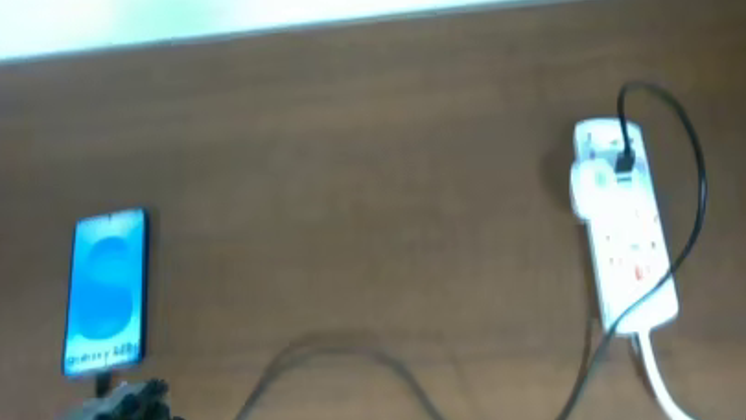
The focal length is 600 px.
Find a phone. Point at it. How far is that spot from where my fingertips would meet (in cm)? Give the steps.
Where the fingertips would meet: at (459, 416), depth ≈ 9.5 cm
Phone: at (107, 271), depth ≈ 58.3 cm
Ahead = object depth - fingertip depth = 58.3 - 9.5 = 48.8 cm
Right of the fingertips ≈ -34.6 cm
Down from the fingertips ≈ 3.9 cm
Distance = √(ahead² + right² + down²) = √(48.8² + (-34.6)² + 3.9²) = 59.9 cm
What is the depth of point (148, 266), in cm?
59.4
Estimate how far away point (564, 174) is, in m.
0.61
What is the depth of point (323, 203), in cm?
61.2
